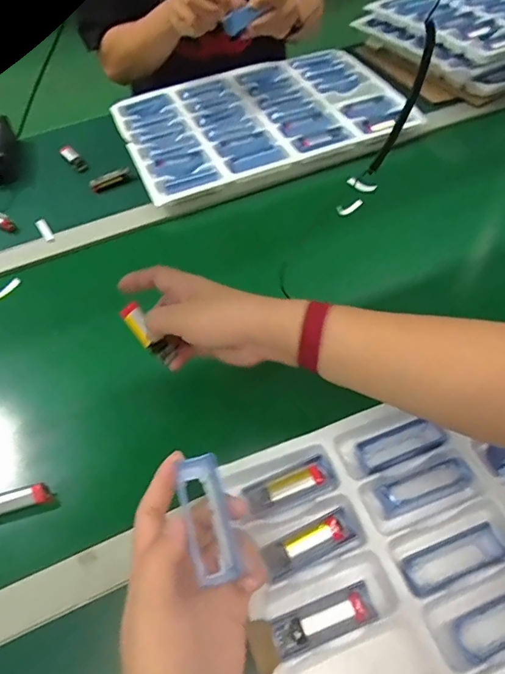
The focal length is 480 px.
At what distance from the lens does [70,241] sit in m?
0.683

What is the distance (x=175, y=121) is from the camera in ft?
2.699

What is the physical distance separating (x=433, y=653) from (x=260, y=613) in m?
0.129

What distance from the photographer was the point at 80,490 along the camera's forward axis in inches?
22.61

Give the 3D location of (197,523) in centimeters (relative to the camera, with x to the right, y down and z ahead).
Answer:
(-3.7, 12.6, 32.7)

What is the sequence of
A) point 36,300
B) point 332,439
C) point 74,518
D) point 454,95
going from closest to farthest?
point 332,439 < point 74,518 < point 36,300 < point 454,95

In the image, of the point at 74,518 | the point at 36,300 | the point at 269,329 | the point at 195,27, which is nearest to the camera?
the point at 269,329

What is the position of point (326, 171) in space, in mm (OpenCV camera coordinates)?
(110, -247, 719)

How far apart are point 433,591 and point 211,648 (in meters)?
0.181

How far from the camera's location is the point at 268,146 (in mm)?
755

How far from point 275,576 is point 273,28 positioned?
787mm

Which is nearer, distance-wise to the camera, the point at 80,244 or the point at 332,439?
the point at 332,439

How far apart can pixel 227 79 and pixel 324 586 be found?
0.861 m

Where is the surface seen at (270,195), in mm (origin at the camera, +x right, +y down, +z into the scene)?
(27, -213, 725)

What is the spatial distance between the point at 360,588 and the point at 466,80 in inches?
32.03

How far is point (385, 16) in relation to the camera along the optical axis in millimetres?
914

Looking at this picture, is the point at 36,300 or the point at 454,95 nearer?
the point at 36,300

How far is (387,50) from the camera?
36.01 inches

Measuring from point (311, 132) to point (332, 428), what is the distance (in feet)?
1.690

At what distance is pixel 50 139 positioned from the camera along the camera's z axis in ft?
2.797

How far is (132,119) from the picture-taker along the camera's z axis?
831mm

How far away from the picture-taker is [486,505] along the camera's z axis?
1.322ft

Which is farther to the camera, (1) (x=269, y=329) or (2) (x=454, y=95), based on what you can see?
(2) (x=454, y=95)
